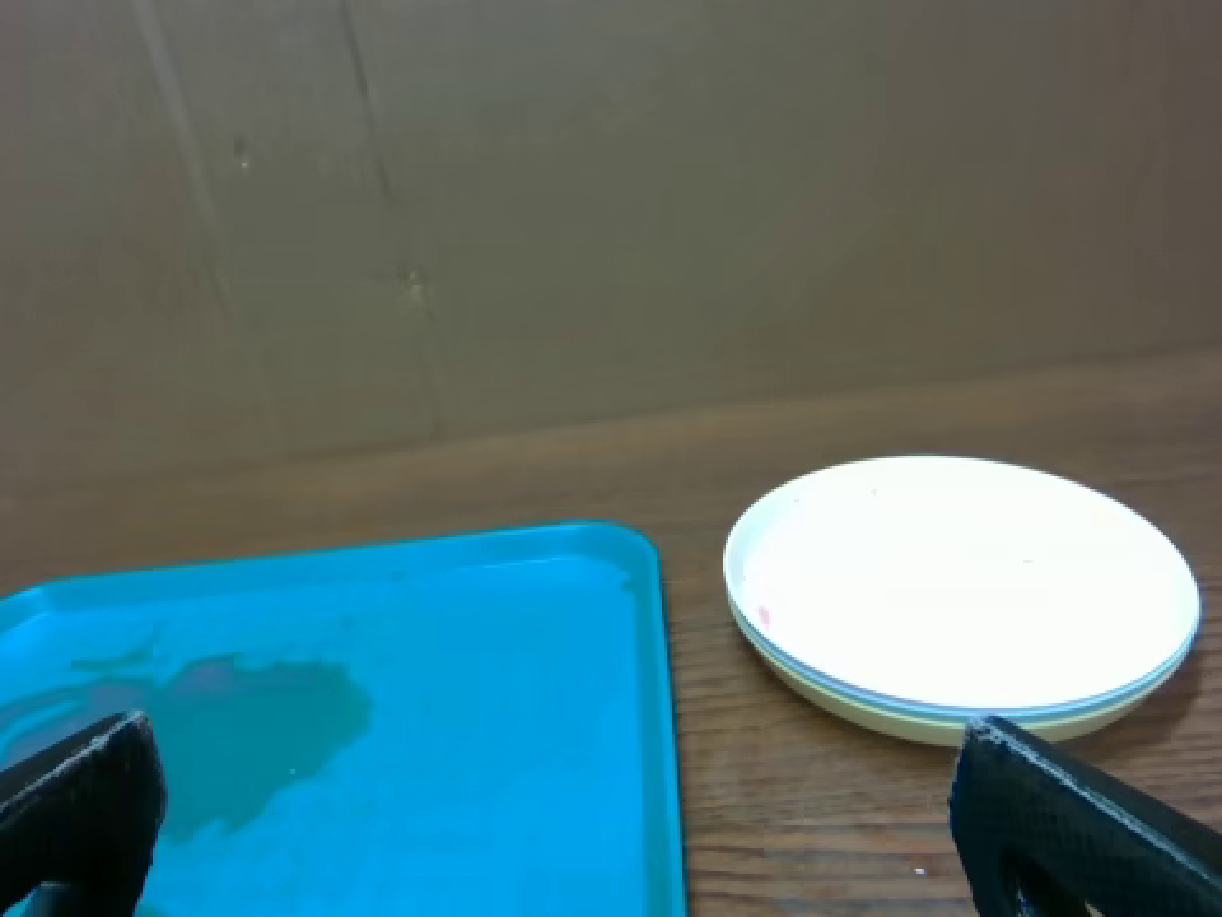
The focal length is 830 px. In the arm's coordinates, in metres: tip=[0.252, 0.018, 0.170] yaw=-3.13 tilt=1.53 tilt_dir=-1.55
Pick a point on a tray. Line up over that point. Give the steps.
Tray: pixel (403, 696)
Where the gripper would land: below the picture
Gap right in the picture ≈ -0.103 m
Gap up in the picture ≈ 0.222 m
Picture right, in the arm's axes = (cos(yaw), sin(yaw)) = (cos(-3.13), sin(-3.13)) = (-1.000, -0.012)
Picture up, in the arm's axes = (-sin(yaw), cos(yaw)) = (0.012, -1.000)
Move = gap right · picture right + gap up · picture up = -0.103 · (-1.000, -0.012) + 0.222 · (0.012, -1.000) = (0.106, -0.221) m
Target = tip + move = (0.252, 0.018) + (0.106, -0.221) = (0.358, -0.203) m
Length of the move = √(0.106² + (-0.221)²) = 0.245 m
Already lined up (within 0.02 m)? 0.245 ≥ 0.02, so no
